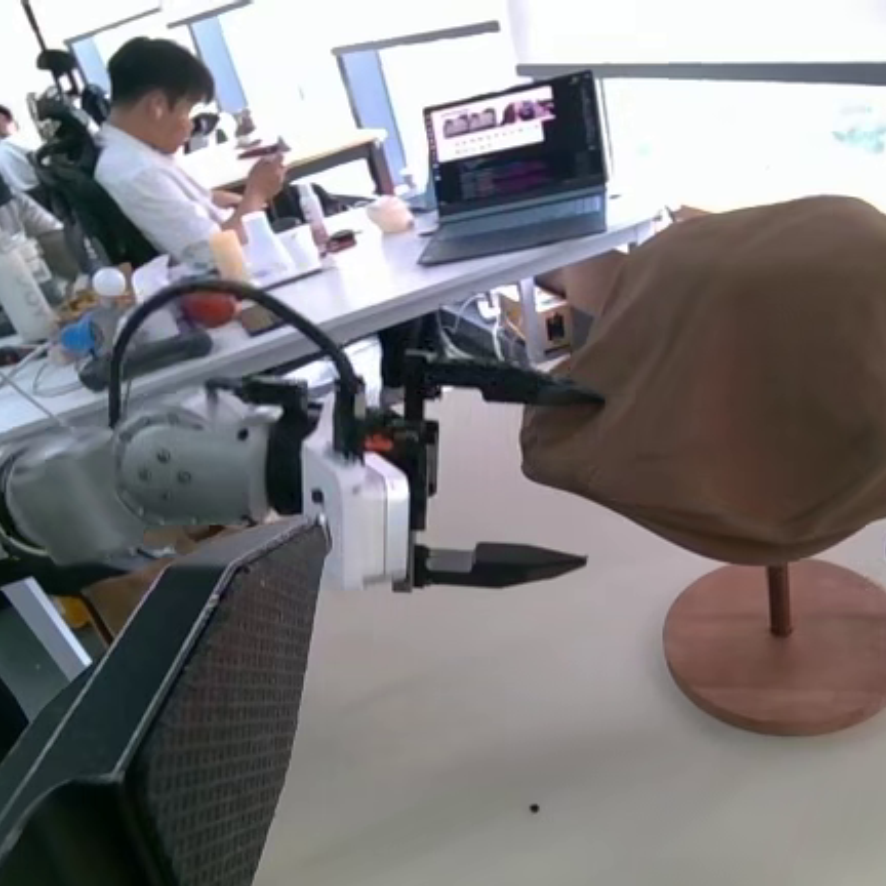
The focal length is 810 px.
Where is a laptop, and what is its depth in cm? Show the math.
Position in the image: (519, 175)
Endpoints: (433, 182), (603, 151)
Apparent span = √((603 − 433)² + (182 − 151)²) = 173 px
Real span ≈ 29.8 cm
Distance from the camera = focal length × real span ÷ apparent span = 810 × 29.8 ÷ 173 = 139.5 cm
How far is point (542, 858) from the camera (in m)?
0.388
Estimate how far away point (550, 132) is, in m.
1.345
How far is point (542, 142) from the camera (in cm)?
135.4
